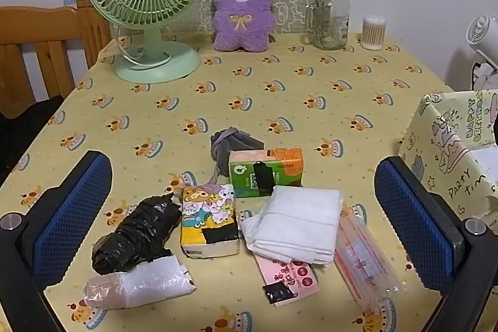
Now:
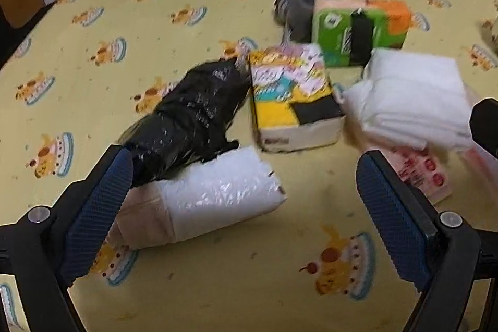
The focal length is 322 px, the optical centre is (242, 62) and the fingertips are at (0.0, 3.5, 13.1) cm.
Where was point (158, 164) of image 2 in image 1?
[116, 263]
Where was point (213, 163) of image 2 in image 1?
[151, 264]
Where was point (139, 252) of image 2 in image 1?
[106, 311]
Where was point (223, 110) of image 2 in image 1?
[161, 231]
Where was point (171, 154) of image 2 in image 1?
[124, 258]
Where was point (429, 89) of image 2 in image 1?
[302, 222]
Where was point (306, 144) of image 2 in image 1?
[215, 254]
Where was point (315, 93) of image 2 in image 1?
[222, 222]
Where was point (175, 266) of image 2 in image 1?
[127, 321]
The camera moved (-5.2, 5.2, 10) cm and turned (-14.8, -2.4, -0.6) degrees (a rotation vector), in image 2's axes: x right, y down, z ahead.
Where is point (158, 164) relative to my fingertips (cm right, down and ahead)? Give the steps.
Match in image 1: (116, 263)
Lens distortion: too large to triangulate
Estimated depth ≈ 14.1 cm
Right of the camera ≈ -3.9 cm
Down from the camera ≈ 4.8 cm
Offset = (right, down, depth) − fingertips = (-3.9, 4.8, 14.1) − (0.0, 3.5, 13.1) = (-3.9, 1.3, 1.0) cm
Would closing now pinch that exact spot? maybe
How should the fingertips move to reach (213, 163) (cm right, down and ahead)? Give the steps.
Match in image 1: (151, 264)
Lens distortion: too large to triangulate
Estimated depth ≈ 15.9 cm
Right of the camera ≈ -1.5 cm
Down from the camera ≈ 5.2 cm
Offset = (right, down, depth) − fingertips = (-1.5, 5.2, 15.9) − (0.0, 3.5, 13.1) = (-1.5, 1.7, 2.8) cm
Would closing now pinch that exact spot? no
